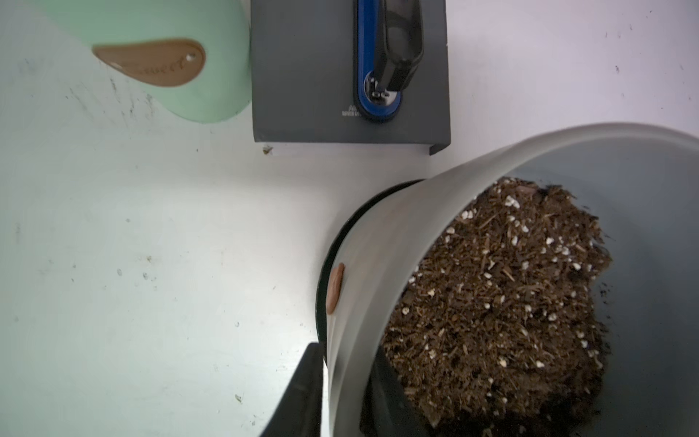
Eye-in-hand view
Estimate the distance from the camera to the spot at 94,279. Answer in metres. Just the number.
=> 0.219
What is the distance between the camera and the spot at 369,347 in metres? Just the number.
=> 0.067
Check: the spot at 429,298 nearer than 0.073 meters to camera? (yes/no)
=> No
